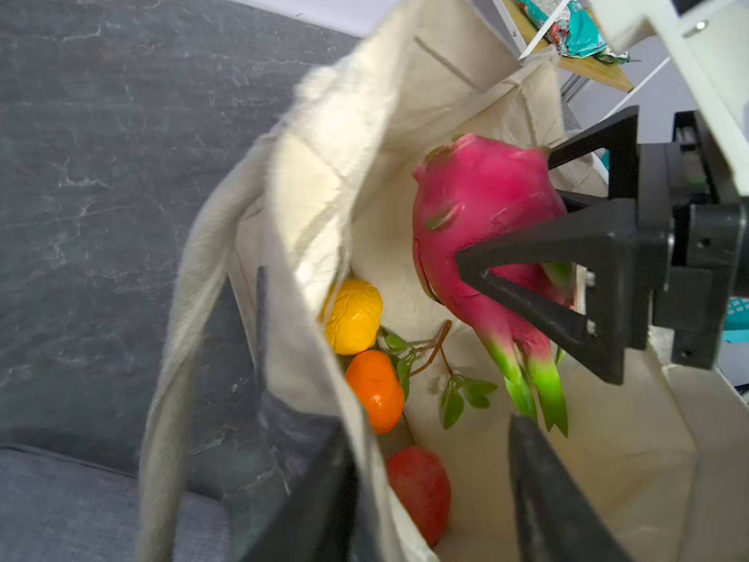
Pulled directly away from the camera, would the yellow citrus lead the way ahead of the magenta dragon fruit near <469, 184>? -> yes
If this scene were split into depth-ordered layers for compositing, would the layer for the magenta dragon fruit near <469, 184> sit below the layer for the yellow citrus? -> no
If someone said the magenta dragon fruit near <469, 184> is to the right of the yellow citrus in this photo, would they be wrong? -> no
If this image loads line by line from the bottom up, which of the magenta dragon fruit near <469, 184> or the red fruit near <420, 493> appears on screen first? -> the red fruit
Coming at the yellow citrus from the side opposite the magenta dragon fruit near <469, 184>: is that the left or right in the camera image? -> left
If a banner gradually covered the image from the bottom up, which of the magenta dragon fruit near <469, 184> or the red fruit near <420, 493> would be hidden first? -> the red fruit
